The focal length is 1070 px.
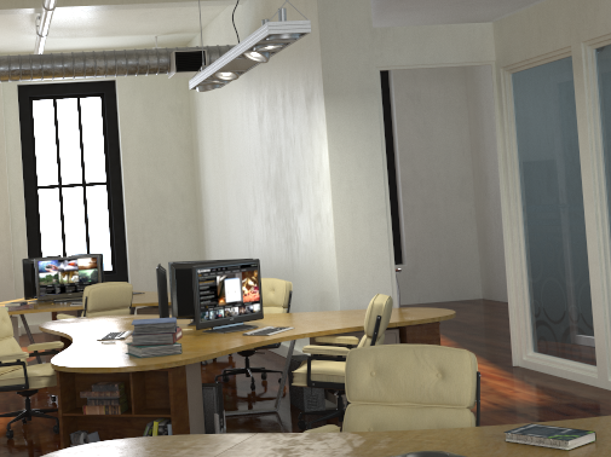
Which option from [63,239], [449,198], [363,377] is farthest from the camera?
[449,198]

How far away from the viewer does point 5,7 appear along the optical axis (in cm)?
1227

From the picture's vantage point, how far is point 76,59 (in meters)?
12.6

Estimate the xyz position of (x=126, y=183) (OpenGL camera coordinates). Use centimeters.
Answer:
(-284, 72, -1690)

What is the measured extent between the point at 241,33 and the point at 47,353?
595 cm

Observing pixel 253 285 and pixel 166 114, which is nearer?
pixel 253 285

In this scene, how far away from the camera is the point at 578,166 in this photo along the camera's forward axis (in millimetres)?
9953

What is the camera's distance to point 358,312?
9.75 metres

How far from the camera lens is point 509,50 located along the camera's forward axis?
10.8 meters

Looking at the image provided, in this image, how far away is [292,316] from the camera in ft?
31.9

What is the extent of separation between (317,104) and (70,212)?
48.1 feet

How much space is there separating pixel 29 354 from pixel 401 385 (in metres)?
4.78

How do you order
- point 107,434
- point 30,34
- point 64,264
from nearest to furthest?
point 107,434 < point 64,264 < point 30,34

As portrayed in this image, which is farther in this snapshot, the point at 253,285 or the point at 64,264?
the point at 64,264

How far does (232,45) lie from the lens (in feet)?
43.6

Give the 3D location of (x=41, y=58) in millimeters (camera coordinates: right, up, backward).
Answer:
(-3148, 2042, -12520)

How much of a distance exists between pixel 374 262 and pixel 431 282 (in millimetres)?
7762

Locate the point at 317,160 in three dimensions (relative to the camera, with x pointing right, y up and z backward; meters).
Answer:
(0.10, 0.69, -10.92)

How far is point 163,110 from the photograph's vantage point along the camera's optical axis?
17.1 meters

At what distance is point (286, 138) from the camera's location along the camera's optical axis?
39.2 feet

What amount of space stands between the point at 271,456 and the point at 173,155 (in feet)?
43.2

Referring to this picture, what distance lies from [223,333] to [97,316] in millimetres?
2507

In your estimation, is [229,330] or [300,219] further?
[300,219]
